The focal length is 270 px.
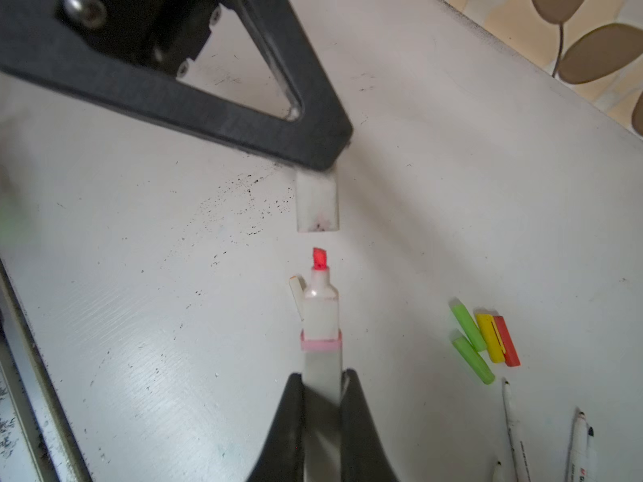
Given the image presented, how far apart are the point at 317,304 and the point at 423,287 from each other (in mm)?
218

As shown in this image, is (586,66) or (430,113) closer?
(430,113)

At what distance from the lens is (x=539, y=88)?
0.41m

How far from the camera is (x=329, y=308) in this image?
84mm

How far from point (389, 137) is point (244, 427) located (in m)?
0.33

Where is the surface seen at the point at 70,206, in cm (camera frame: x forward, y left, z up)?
(27.2, 25.4, 3.3)

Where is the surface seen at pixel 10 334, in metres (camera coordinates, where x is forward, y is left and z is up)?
(0.225, 0.257, -0.072)

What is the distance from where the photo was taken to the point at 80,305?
0.786ft

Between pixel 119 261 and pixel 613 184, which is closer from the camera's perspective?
pixel 119 261

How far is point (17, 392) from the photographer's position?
21.4 cm

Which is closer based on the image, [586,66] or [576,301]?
[576,301]

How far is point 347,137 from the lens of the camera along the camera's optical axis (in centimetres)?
7.7

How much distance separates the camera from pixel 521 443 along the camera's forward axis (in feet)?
0.74

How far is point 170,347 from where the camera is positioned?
0.23m

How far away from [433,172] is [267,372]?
277mm

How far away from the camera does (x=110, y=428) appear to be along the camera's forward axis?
8.27 inches

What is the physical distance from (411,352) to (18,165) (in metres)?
0.44

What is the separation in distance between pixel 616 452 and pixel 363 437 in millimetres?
322

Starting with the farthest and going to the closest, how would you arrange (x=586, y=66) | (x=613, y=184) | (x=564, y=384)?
(x=586, y=66) > (x=613, y=184) > (x=564, y=384)

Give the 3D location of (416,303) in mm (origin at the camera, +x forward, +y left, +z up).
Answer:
(267, -94, -57)

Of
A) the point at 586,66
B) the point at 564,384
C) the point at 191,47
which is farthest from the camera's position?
the point at 586,66

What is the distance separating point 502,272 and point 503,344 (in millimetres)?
74

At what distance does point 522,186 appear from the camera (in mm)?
335
